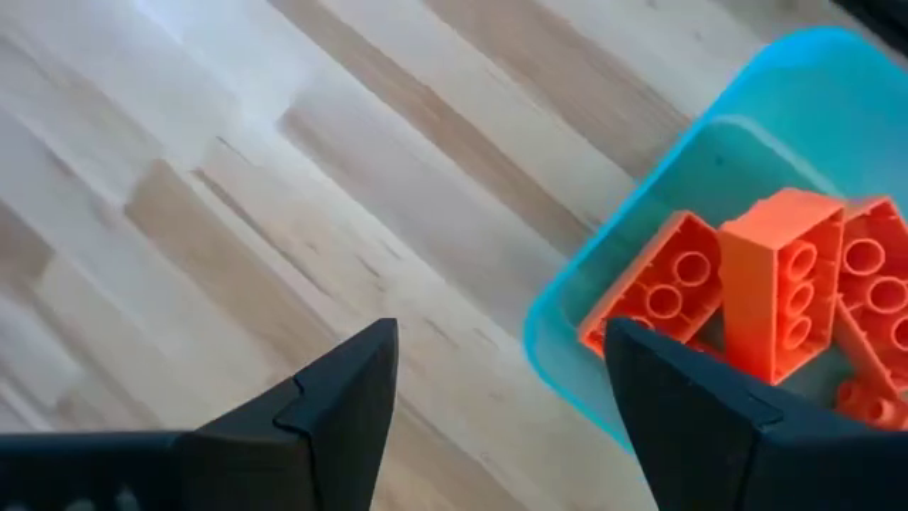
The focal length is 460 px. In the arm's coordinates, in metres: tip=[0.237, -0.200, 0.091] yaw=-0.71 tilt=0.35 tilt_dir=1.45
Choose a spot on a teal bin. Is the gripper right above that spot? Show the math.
Teal bin: pixel (802, 128)
Spot straight below the gripper: (532, 281)
Gap right in the image ≈ 0.108 m
Gap up in the image ≈ 0.066 m
Image right, in the arm's axes = (cos(yaw), sin(yaw)) = (cos(-0.71), sin(-0.71)) = (0.758, -0.652)
Image up, in the arm's axes = (-sin(yaw), cos(yaw)) = (0.652, 0.758)
Move = gap right × image right + gap up × image up = 0.108 × (0.758, -0.652) + 0.066 × (0.652, 0.758) = (0.125, -0.020) m
Goal = tip + move = (0.237, -0.200) + (0.125, -0.020) = (0.362, -0.220) m
Distance to move = √(0.125² + (-0.020)²) = 0.127 m
Lined up (within 0.02 m)? 0.127 ≥ 0.02, so no
